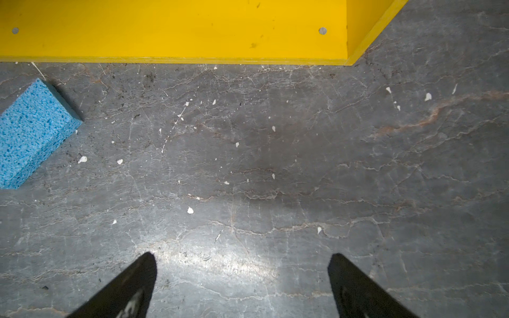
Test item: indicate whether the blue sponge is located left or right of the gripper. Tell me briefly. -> Left.
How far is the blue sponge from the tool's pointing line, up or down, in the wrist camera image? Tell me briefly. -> Offset is 27 millimeters up.
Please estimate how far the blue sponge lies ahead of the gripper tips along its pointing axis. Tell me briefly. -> Roughly 160 millimeters.
